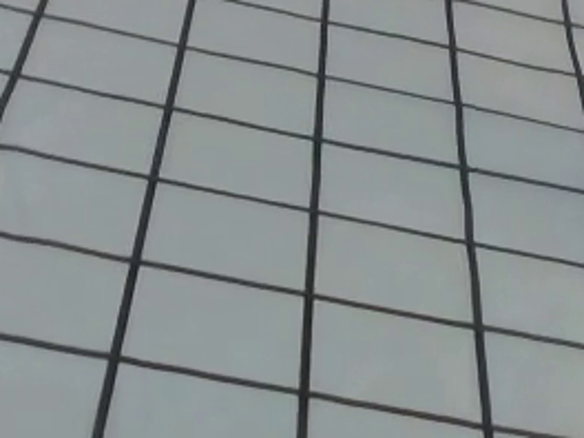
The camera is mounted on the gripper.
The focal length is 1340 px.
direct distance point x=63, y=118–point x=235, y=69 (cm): 7.8
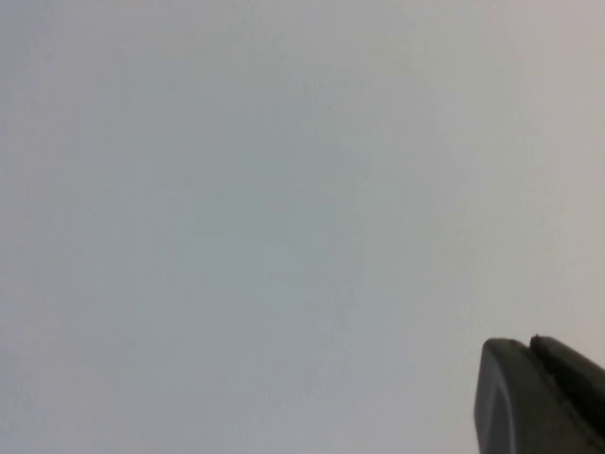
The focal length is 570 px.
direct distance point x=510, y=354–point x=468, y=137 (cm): 29.1
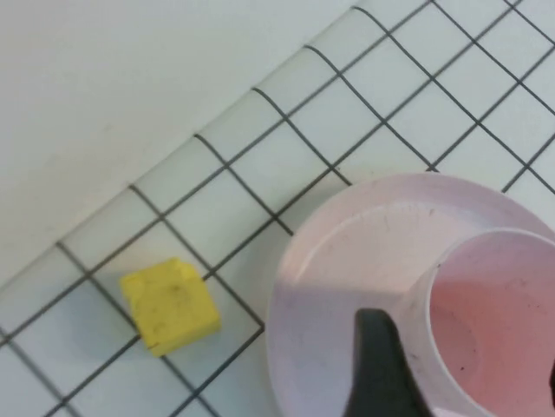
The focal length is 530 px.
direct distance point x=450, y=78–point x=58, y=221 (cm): 25.5
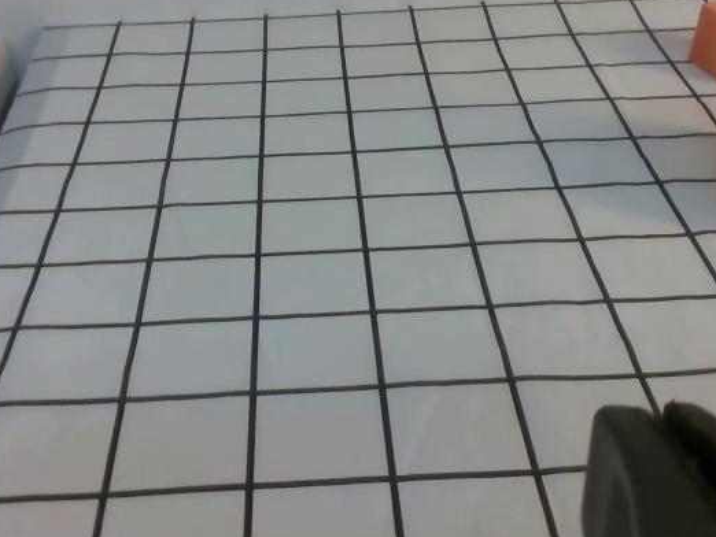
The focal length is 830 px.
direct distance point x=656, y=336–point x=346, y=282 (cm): 14.4
